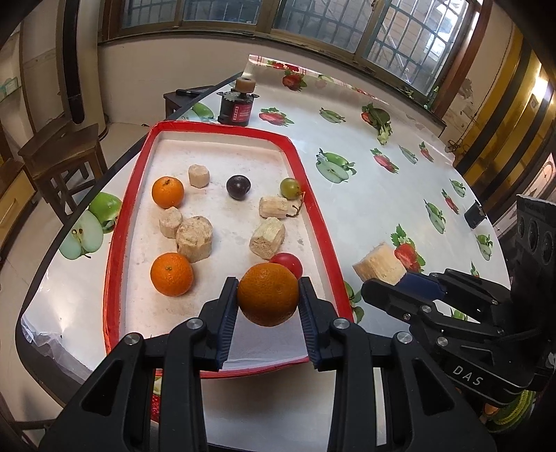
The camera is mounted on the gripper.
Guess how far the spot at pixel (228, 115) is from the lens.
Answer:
approx. 0.33 m
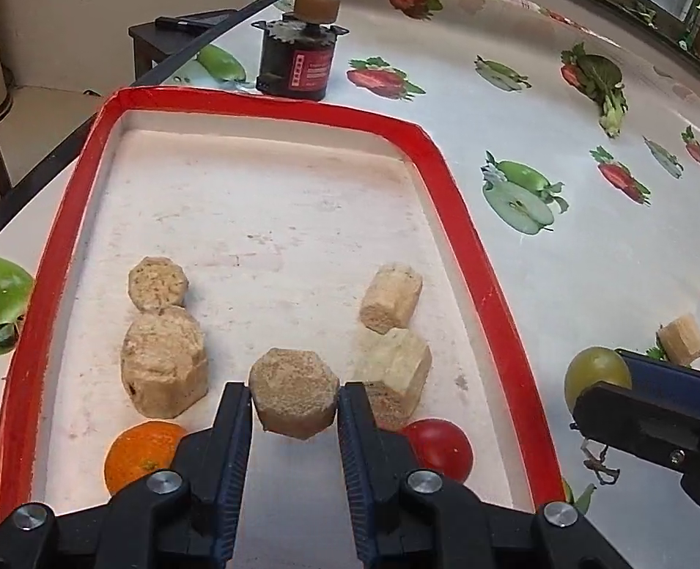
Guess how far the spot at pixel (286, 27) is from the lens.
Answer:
approx. 0.31 m
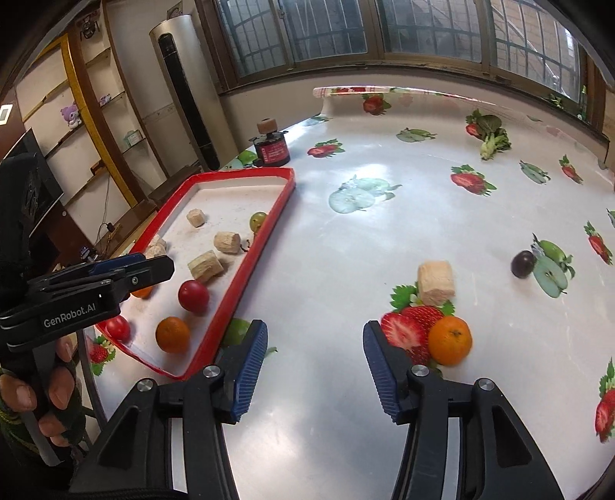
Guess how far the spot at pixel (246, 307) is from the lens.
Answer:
approx. 0.22 m
